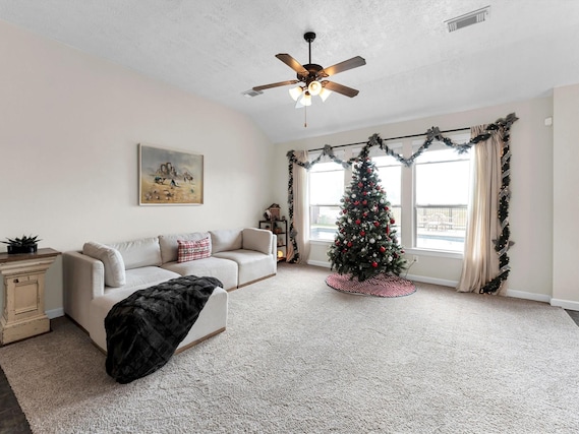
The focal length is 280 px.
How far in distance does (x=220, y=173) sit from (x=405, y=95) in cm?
354

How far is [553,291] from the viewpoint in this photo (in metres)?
3.82

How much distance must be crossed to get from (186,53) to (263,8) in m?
1.37

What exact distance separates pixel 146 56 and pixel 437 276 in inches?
218

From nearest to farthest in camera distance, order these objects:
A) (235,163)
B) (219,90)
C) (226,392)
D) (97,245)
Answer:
(226,392), (97,245), (219,90), (235,163)

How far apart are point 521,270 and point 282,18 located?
4.65 meters

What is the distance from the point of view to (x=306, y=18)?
2834 millimetres

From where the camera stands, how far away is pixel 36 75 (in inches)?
124

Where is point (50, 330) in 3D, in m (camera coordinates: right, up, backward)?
(-2.58, -1.23, -2.96)

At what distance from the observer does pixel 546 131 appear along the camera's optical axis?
3918mm

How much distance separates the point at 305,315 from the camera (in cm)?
344

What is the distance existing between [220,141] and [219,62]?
5.88ft

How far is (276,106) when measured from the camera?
18.1ft

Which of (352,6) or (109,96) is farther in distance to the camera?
(109,96)

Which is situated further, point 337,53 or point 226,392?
point 337,53

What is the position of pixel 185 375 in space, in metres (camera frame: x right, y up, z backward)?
(-0.84, -1.28, -2.23)

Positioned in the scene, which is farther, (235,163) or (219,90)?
(235,163)

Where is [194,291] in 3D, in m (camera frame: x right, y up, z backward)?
(-0.93, -0.73, -2.72)

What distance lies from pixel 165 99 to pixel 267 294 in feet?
11.5

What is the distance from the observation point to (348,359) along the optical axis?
2494mm

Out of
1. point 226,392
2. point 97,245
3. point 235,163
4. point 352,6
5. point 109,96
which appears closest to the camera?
point 226,392

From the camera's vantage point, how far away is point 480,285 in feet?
14.3

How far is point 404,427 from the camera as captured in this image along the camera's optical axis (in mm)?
1736
